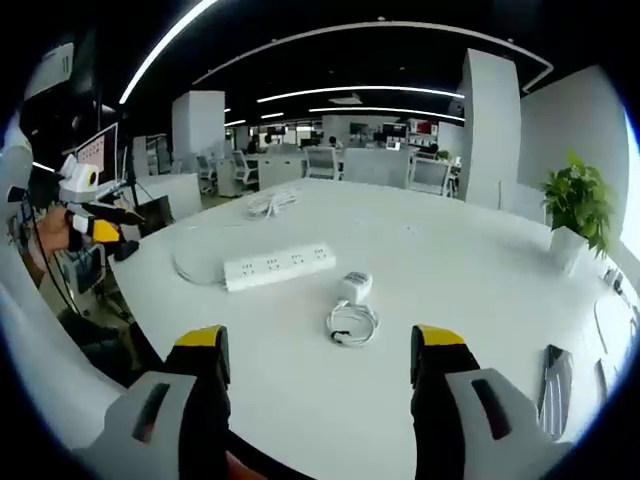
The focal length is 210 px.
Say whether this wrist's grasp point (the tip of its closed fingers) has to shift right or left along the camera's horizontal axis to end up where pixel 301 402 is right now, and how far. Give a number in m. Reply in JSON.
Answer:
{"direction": "left", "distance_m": 0.030}

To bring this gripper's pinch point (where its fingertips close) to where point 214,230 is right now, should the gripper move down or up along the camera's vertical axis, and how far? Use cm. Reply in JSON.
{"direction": "up", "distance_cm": 8.2}

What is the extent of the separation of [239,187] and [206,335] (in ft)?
12.712

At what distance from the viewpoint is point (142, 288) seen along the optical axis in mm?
307

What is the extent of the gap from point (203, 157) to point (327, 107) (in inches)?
128.39

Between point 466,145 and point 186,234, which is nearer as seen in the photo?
point 186,234

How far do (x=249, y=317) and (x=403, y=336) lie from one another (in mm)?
216

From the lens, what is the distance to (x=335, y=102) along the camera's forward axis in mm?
4558

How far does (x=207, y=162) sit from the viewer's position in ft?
12.546

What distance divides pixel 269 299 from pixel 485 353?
0.336 metres

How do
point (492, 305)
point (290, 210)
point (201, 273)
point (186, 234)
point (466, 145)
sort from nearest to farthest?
point (492, 305) → point (201, 273) → point (186, 234) → point (290, 210) → point (466, 145)

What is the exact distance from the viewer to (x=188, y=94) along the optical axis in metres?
3.269

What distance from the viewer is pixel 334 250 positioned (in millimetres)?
455

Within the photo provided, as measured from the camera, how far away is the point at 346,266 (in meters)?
0.399

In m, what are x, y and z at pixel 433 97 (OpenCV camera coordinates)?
(2.960, -3.715, 3.996)

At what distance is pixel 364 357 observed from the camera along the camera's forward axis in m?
0.221

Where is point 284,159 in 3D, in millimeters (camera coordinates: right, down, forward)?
(-515, -1164, 2883)

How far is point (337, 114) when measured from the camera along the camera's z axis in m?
4.798

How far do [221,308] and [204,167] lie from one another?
15.278ft

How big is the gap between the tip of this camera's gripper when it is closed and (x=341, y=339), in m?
0.131

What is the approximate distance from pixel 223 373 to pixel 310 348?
178mm

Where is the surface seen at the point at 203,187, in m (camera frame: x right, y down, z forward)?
(-2.572, -1.153, 4.063)

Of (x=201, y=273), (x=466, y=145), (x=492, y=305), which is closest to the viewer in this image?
(x=492, y=305)

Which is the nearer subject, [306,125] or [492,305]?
[492,305]

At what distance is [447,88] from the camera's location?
304.0cm

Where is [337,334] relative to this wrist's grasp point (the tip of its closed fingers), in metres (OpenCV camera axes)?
(0.010, 0.063, 0.117)

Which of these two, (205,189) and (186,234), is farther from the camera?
(205,189)
